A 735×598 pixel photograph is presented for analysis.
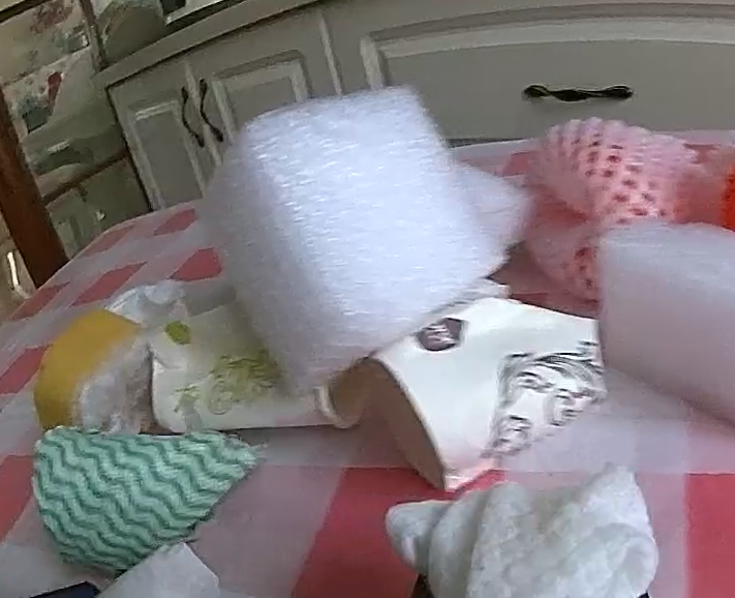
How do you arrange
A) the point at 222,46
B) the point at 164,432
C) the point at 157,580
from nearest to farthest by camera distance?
the point at 157,580 < the point at 164,432 < the point at 222,46

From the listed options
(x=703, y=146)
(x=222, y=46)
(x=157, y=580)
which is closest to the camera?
(x=157, y=580)

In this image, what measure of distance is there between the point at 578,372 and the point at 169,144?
1.312m

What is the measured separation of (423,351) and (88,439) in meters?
0.122

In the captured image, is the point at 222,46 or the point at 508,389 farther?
the point at 222,46

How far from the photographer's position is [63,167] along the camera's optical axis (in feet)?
5.025

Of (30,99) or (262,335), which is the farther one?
(30,99)

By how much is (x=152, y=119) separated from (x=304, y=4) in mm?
573

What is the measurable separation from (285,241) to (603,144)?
0.145m

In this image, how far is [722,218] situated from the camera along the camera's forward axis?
203mm

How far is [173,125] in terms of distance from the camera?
4.174ft

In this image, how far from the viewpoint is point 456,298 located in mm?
182

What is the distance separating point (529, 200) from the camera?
27.4cm

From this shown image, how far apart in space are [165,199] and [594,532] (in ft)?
4.905

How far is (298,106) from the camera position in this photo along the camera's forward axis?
17.2 centimetres

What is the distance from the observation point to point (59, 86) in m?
1.476

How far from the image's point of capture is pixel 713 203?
0.210 meters

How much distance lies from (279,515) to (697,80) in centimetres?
59.4

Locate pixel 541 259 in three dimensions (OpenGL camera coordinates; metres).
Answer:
(0.079, 0.019, -0.286)

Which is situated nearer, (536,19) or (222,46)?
(536,19)

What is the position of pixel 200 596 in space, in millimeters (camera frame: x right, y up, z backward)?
(-54, -83, -170)

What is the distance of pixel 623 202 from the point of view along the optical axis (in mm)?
229

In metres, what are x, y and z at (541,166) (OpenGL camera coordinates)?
(0.075, 0.061, -0.276)
